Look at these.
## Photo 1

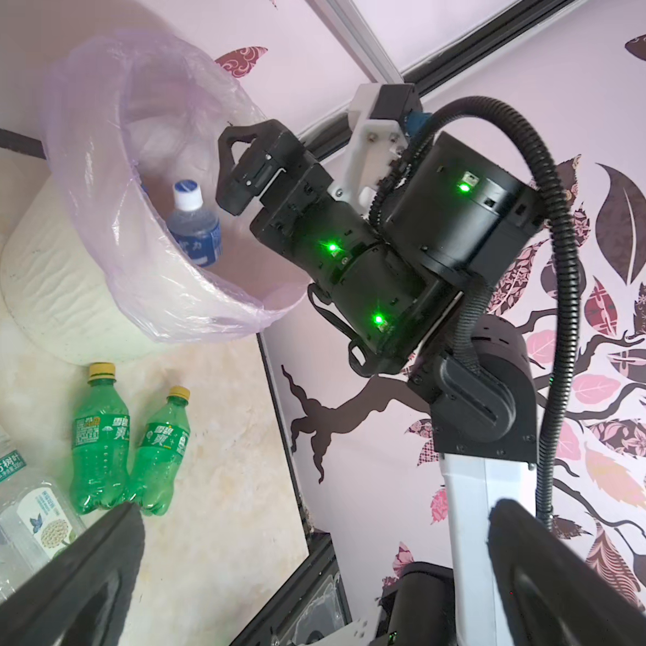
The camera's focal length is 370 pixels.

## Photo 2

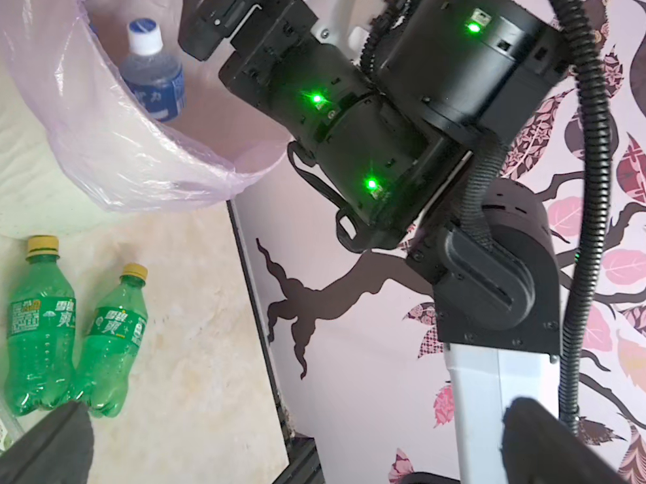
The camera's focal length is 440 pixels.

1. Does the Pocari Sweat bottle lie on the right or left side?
Left.
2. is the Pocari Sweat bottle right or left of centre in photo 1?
Left.
